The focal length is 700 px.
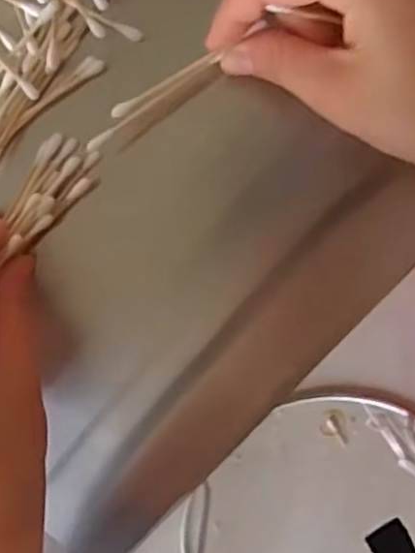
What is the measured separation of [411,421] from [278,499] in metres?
0.175

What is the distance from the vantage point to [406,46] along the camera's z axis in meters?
0.222

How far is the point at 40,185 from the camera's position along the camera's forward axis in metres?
0.309

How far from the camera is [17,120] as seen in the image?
1.003 feet

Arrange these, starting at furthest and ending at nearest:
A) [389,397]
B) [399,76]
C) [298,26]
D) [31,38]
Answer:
1. [389,397]
2. [31,38]
3. [298,26]
4. [399,76]

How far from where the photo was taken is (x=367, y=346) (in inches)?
32.52

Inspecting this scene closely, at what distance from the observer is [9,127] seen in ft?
1.003

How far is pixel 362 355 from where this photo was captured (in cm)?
82.7

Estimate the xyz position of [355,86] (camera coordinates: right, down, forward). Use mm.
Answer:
(50, -65, 236)

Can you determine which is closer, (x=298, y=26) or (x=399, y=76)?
(x=399, y=76)

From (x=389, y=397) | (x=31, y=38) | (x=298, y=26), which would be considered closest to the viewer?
(x=298, y=26)

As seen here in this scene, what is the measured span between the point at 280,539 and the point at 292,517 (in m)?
0.031

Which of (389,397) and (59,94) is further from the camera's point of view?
(389,397)

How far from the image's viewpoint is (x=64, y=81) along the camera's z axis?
305 mm

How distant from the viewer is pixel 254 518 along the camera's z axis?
0.829 meters

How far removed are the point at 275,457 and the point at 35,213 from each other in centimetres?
58.6

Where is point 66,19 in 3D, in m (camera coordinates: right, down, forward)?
(-0.062, -0.114, 0.301)

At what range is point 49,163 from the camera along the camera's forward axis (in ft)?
1.011

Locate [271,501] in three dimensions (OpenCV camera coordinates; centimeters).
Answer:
(7.4, 25.9, 82.0)

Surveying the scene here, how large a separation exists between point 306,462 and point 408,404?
0.432 feet

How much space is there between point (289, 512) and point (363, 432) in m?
0.128

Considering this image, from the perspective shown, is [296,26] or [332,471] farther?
[332,471]

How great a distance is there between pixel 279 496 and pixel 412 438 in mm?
164
